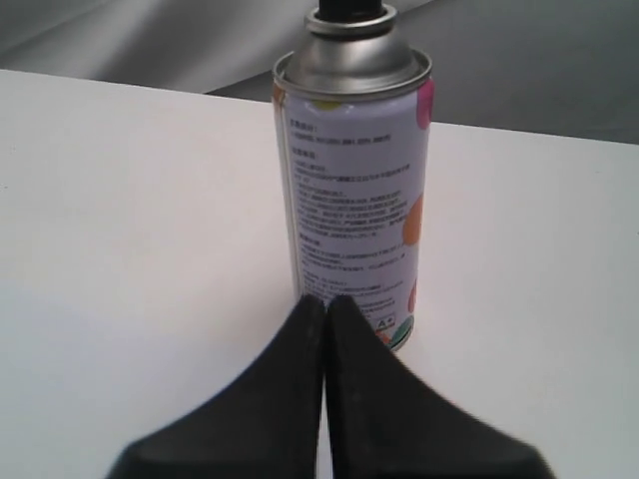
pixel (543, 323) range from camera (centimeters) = 25
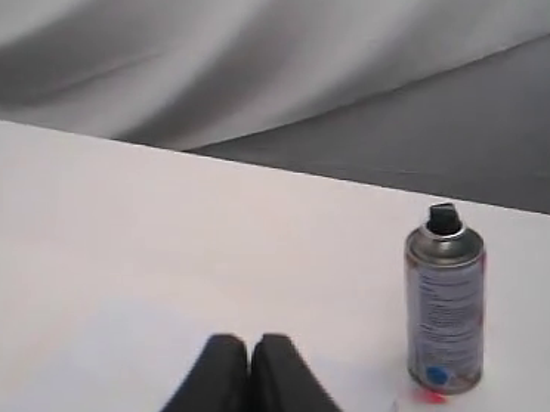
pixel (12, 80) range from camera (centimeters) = 142
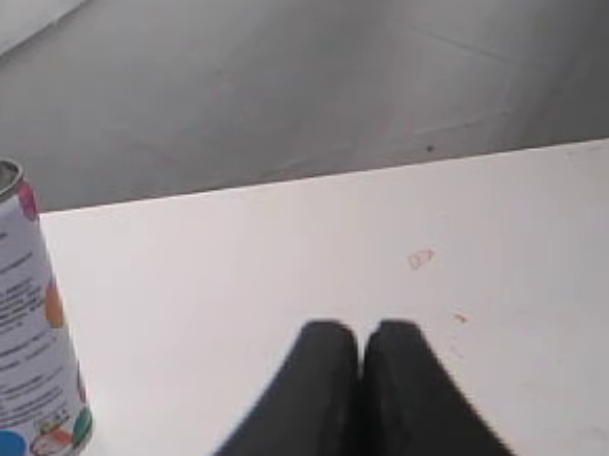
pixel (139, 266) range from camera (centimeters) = 63
